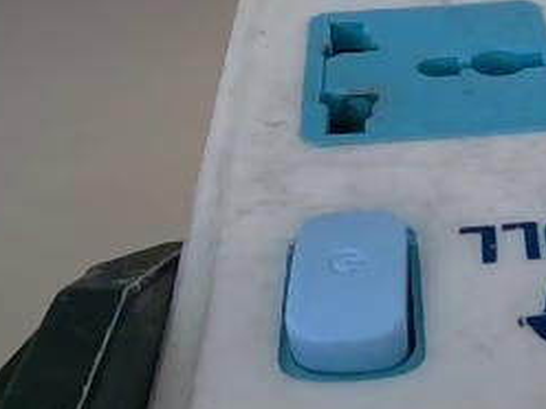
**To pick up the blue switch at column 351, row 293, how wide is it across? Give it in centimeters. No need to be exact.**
1 centimeter.

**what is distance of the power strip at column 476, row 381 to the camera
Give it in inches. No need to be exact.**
3 inches.

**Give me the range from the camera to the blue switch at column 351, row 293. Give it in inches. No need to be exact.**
3 inches.

